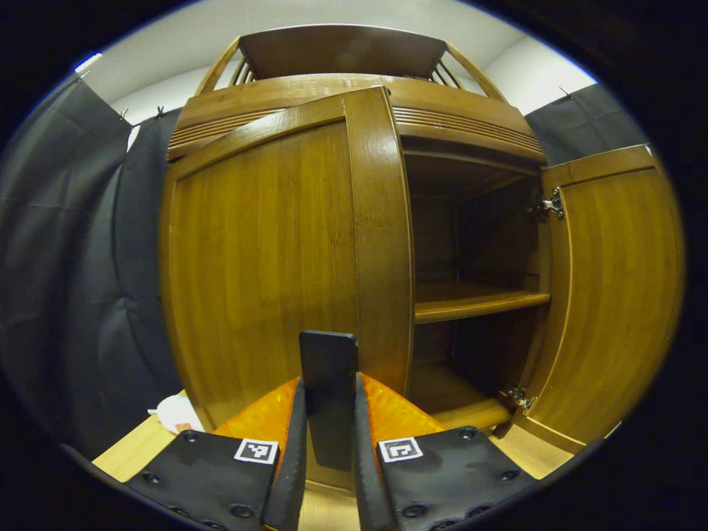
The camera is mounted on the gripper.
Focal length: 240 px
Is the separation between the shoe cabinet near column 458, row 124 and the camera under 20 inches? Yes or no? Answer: yes
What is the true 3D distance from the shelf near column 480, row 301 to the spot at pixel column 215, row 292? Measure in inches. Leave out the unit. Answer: 12.6
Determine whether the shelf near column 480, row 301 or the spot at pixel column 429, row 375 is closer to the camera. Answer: shelf near column 480, row 301
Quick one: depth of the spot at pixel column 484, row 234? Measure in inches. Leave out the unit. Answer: 18.7
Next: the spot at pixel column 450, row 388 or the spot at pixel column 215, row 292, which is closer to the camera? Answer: spot at pixel column 215, row 292
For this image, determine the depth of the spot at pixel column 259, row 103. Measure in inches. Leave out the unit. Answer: 8.8
